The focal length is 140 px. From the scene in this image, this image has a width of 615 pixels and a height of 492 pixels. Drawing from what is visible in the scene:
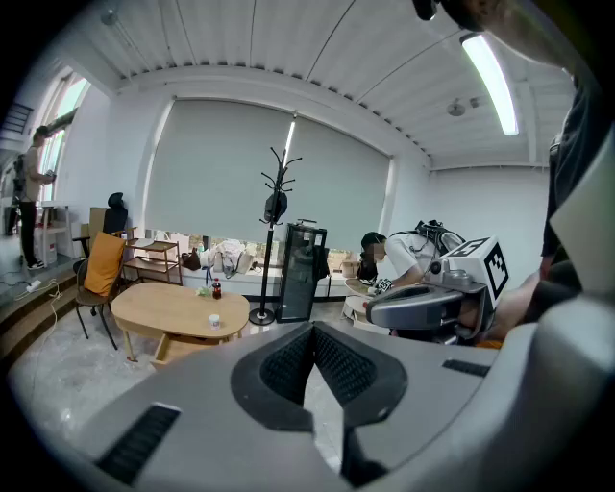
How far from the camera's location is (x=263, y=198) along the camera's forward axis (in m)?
1.750

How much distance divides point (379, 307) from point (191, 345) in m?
1.018

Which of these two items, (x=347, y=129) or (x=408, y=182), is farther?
(x=408, y=182)

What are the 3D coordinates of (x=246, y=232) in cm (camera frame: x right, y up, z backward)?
(-80.2, 17.8, -176.9)

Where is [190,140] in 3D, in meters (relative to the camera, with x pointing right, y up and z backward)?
(-1.508, 1.344, -1.295)

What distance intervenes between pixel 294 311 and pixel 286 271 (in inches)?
19.36

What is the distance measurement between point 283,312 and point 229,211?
1.367 metres

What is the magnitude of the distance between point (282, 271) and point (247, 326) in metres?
0.708

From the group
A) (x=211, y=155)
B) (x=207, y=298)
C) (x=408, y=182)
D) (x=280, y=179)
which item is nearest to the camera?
(x=207, y=298)

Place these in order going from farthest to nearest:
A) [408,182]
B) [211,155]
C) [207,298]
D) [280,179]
[408,182]
[211,155]
[280,179]
[207,298]

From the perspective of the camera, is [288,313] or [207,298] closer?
[207,298]

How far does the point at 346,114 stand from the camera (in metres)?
1.580

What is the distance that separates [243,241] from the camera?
1.963m

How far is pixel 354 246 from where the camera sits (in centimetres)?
228.0

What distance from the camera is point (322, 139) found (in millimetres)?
1783

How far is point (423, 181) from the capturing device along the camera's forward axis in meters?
2.309

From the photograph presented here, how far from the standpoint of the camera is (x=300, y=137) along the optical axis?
1693mm

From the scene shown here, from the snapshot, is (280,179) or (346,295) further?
(346,295)

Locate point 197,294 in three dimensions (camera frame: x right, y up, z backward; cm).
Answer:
(-84.2, -36.8, -90.8)

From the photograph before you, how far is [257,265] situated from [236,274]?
33.6cm

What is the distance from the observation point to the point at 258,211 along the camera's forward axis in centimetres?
176.9

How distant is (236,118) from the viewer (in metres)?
1.411

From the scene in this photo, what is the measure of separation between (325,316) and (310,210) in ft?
4.587
